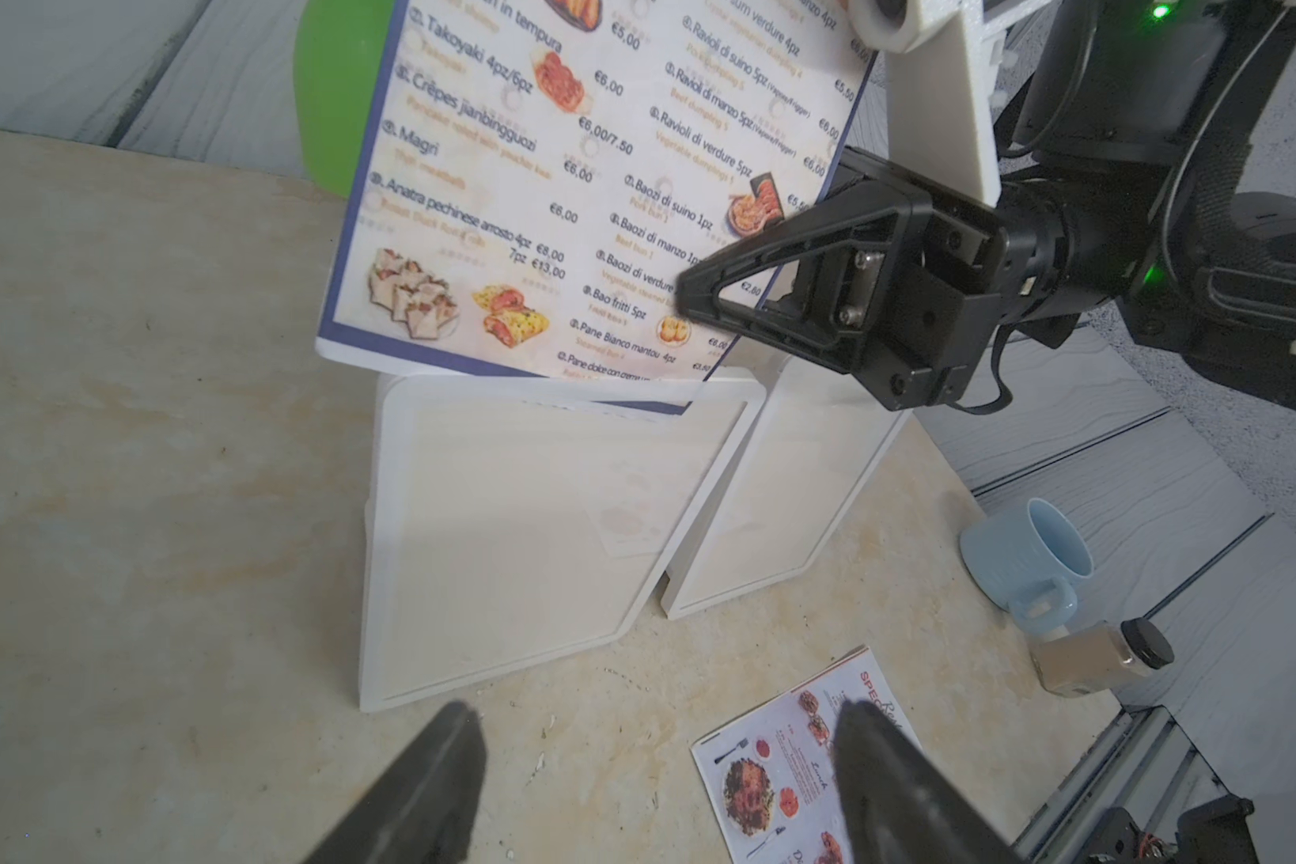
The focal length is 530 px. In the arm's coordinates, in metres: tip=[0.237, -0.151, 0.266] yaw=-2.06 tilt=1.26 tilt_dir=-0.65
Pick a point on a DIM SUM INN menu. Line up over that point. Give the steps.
DIM SUM INN menu: pixel (628, 67)
Going straight down, the gripper lands at: (418, 863)
Error right in the image: about -0.030 m (measured in the arm's xy plane; from this camera angle, the point appears right of the landing spot)
Error up in the image: about 0.141 m
Image right, in the arm's axes = (cos(yaw), sin(yaw)) = (cos(-2.06), sin(-2.06)) = (-0.470, -0.883)
Image up, in the arm's axes = (-sin(yaw), cos(yaw)) = (0.883, -0.470)
Move = error right * image right + error up * image up = -0.030 * (-0.470, -0.883) + 0.141 * (0.883, -0.470) = (0.139, -0.040) m
New position = tip + move = (0.237, -0.151) + (0.139, -0.040) = (0.376, -0.191) m
Distance to move = sqrt(0.139^2 + (-0.040)^2) = 0.145 m
Already lined up (within 0.02 m)? 0.145 >= 0.02, so no
